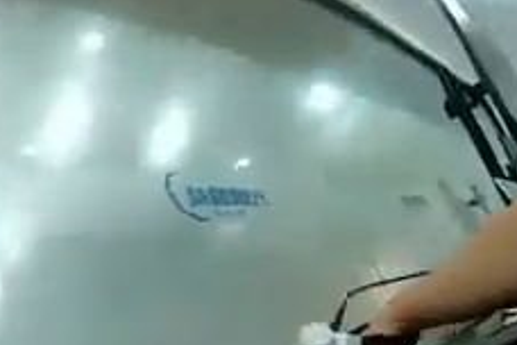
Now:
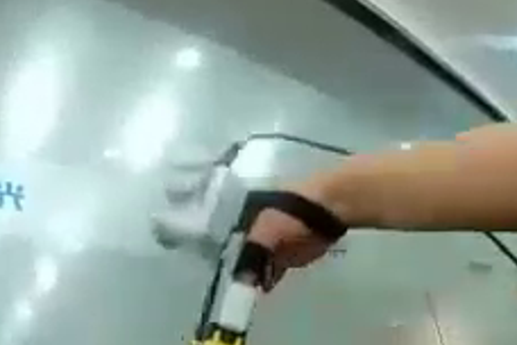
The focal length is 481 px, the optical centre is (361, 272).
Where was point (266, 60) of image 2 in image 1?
[173, 30]
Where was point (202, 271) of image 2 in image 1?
[138, 248]
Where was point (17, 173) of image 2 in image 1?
out of view
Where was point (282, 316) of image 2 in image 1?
[224, 281]
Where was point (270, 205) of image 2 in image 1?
moved
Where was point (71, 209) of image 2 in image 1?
out of view
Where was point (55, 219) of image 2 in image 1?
out of view
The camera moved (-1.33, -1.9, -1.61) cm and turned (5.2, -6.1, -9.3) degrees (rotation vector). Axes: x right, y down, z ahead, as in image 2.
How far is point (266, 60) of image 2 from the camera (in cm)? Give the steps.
Match in image 1: (173, 30)
Lens distortion: too large to triangulate
Depth by eye: about 106.1 cm
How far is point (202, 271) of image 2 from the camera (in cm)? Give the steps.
Match in image 1: (138, 248)
Lens distortion: too large to triangulate
Depth by eye: about 70.7 cm
